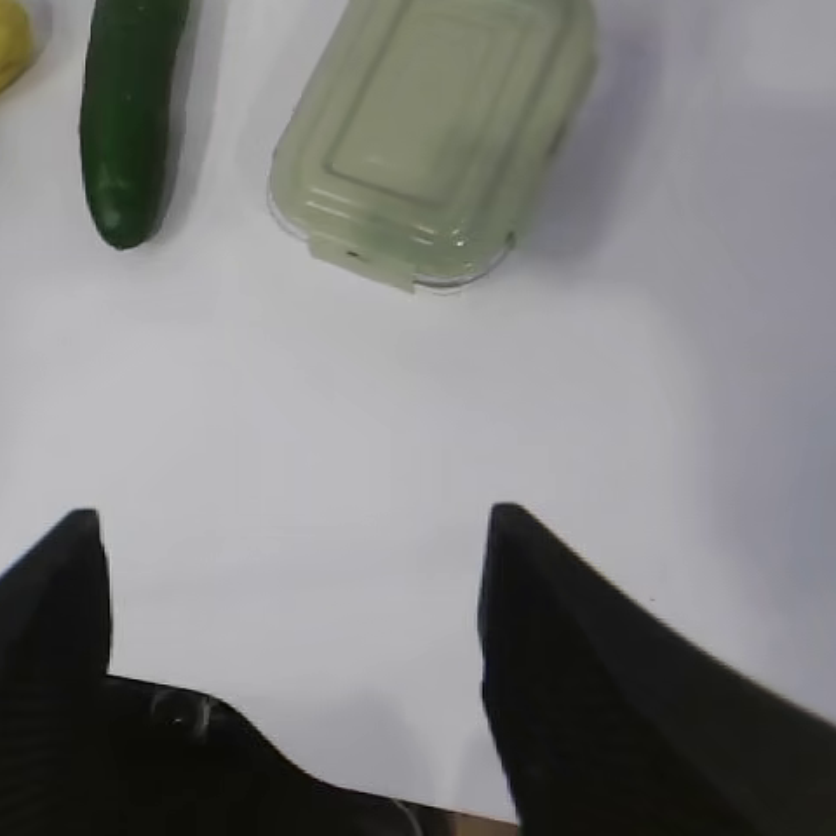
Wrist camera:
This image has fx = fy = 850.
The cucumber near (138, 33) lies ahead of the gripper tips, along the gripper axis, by 32.8 cm.
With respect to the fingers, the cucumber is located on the left.
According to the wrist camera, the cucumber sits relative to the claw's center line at 5.7 cm up.
